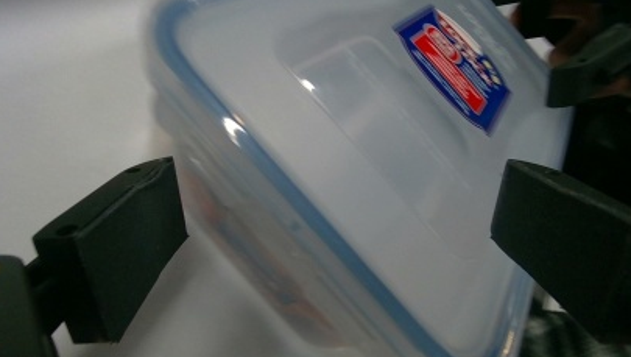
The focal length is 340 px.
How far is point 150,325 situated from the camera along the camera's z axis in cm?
10.7

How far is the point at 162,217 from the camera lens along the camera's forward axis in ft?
0.279

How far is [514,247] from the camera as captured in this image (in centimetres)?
8.8

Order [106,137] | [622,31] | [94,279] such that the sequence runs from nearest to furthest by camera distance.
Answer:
[94,279] → [106,137] → [622,31]

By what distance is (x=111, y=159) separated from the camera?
0.123m

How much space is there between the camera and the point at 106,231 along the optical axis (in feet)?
0.210

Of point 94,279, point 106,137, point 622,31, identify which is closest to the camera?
point 94,279

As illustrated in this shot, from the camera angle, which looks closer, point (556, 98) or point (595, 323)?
point (595, 323)

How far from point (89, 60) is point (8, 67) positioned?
25 millimetres

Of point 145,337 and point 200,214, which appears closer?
point 145,337

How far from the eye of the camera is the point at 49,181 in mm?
111

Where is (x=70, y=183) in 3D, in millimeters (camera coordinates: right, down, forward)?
(-83, 2, 114)

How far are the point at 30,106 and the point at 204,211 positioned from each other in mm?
70

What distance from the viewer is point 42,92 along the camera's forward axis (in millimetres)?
122

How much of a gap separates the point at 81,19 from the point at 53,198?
8.1cm

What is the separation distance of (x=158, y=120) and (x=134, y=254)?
8.0 centimetres

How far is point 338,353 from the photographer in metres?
0.134

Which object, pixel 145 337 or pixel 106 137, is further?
pixel 106 137

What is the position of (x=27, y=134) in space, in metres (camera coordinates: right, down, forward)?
(-0.097, -0.015, 0.113)

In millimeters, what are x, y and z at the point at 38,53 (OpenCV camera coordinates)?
(-104, -47, 127)

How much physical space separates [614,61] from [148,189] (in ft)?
0.637

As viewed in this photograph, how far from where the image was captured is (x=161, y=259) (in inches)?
3.37
